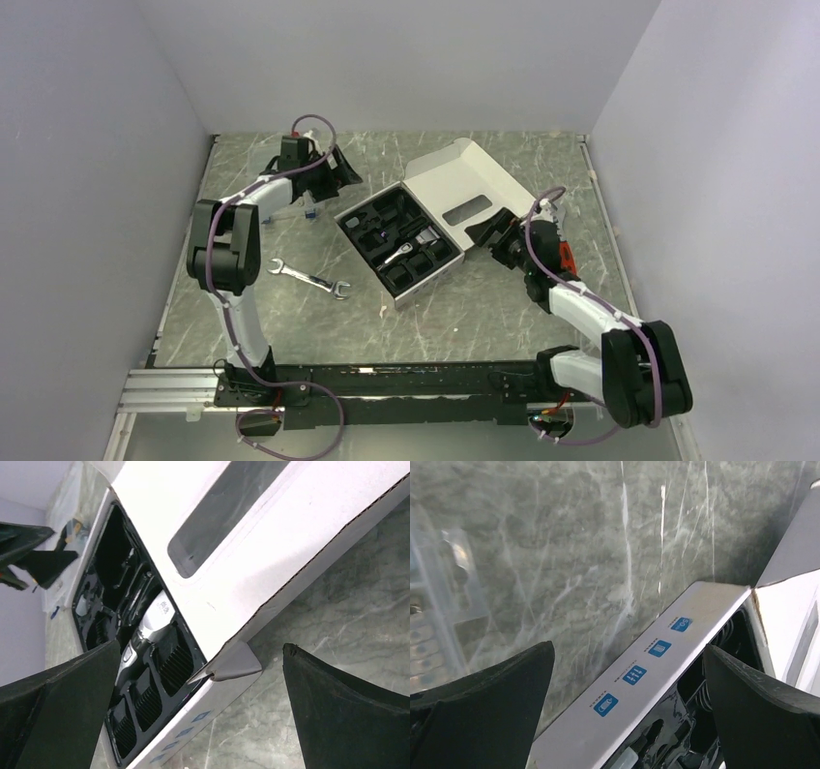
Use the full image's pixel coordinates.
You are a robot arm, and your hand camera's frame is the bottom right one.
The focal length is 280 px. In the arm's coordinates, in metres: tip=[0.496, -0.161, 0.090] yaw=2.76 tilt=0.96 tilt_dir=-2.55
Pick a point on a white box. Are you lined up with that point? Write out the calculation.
White box: pixel (644, 666)
Spot straight below the gripper: (570, 629)
Error right in the image ≈ 0.044 m
Error up in the image ≈ -0.029 m
Image right, in the arm's axes = (cos(yaw), sin(yaw)) = (cos(2.76), sin(2.76)) = (-0.928, 0.372)
Image up, in the arm's axes = (-sin(yaw), cos(yaw)) = (-0.372, -0.928)
Move = error right * image right + error up * image up = 0.044 * (-0.928, 0.372) + (-0.029) * (-0.372, -0.928) = (-0.030, 0.043) m
Target = tip + move = (0.496, -0.161) + (-0.030, 0.043) = (0.466, -0.118) m
Distance to move = sqrt((-0.030)^2 + 0.043^2) = 0.052 m
Lined up (within 0.02 m)? 0.052 >= 0.02, so no
